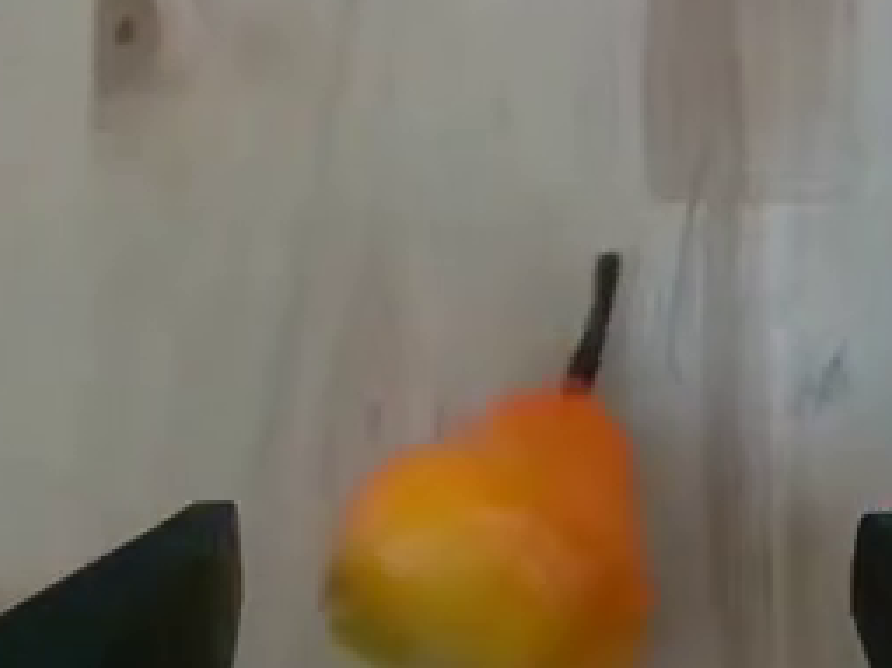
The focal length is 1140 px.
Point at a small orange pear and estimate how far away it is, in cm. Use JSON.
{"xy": [498, 568], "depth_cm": 9.9}
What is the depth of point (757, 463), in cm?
12.4
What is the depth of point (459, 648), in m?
0.099
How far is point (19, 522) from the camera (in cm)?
13.1
